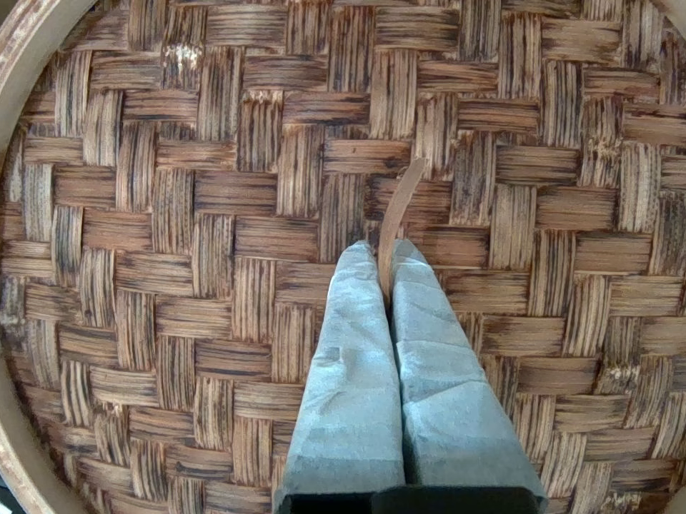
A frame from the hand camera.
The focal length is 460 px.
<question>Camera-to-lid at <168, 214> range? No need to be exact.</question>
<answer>Somewhere near 0.15 meters.</answer>
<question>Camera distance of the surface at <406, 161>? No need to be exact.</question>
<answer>It's roughly 0.15 meters from the lens.</answer>
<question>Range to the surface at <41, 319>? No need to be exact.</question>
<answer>It's 0.16 meters away.</answer>
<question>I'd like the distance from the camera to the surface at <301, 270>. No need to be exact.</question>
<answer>The camera is 0.15 meters from the surface at <301, 270>.</answer>
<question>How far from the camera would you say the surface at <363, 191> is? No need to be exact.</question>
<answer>Looks like 0.15 meters.</answer>
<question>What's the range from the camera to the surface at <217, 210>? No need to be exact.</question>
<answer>Maybe 0.15 meters.</answer>
